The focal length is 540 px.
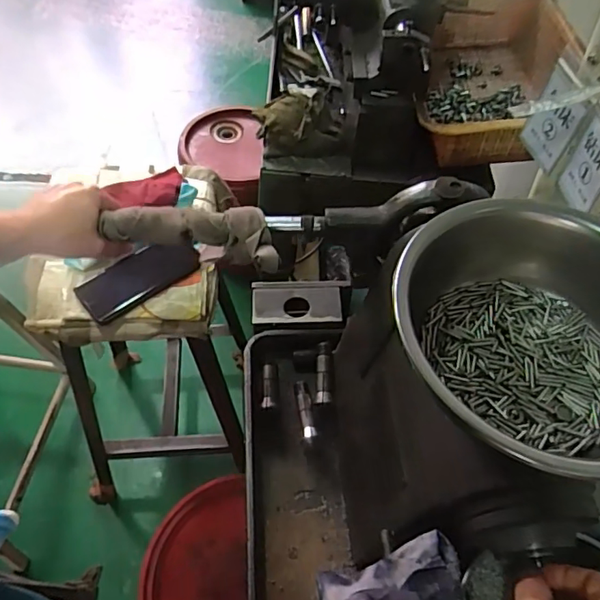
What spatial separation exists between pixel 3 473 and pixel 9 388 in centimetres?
20.5

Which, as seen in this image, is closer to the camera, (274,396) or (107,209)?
(107,209)

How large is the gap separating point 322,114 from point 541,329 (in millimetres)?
579

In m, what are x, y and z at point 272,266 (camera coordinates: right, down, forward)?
(-0.024, -0.030, 0.471)

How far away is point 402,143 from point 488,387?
55.5 cm

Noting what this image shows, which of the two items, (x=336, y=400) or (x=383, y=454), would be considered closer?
(x=383, y=454)

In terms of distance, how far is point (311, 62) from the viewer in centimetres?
105.3

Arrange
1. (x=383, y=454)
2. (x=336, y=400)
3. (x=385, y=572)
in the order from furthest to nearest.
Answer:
1. (x=336, y=400)
2. (x=383, y=454)
3. (x=385, y=572)

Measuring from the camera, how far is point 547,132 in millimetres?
568

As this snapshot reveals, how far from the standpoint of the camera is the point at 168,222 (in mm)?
484

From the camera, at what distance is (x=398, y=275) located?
31.7 cm

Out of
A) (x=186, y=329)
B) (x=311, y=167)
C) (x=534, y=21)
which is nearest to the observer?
(x=186, y=329)

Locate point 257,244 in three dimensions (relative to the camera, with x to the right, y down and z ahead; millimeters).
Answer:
(-37, -50, 477)

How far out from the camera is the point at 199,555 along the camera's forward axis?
0.805m

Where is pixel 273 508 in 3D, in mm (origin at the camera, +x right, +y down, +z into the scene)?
(-28, 220, 565)

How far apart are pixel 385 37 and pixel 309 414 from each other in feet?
1.543

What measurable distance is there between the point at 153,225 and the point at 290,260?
519 millimetres

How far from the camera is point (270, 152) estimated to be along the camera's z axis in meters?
0.835

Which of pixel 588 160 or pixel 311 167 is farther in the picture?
pixel 311 167

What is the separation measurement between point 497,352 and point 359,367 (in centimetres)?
20.0

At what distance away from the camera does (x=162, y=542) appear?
2.681 feet

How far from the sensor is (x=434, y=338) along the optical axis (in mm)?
358

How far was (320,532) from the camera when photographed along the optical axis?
56.0 cm
